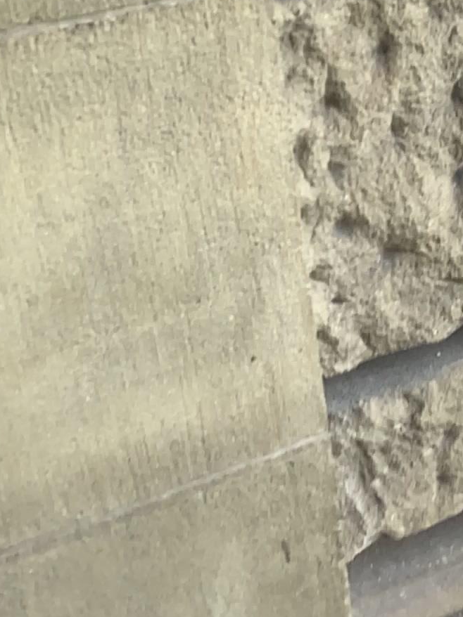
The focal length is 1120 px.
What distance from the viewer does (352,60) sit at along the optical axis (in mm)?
1128

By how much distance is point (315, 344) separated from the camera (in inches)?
47.1

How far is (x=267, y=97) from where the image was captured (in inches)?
41.3

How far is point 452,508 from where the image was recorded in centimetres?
146

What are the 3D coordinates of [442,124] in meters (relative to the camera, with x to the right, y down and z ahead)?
(0.23, -0.20, 1.20)

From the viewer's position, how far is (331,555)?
4.34 feet

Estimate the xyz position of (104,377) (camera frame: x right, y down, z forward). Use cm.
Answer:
(-12, 6, 111)

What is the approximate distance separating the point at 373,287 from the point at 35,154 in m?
0.44

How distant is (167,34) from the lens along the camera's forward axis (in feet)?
3.21

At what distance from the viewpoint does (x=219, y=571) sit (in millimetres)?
1270

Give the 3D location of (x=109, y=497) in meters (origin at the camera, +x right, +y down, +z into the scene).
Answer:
(-0.12, 0.19, 1.18)

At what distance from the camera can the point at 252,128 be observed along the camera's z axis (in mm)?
1049

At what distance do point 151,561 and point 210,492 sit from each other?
95 mm

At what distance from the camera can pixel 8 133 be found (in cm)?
97
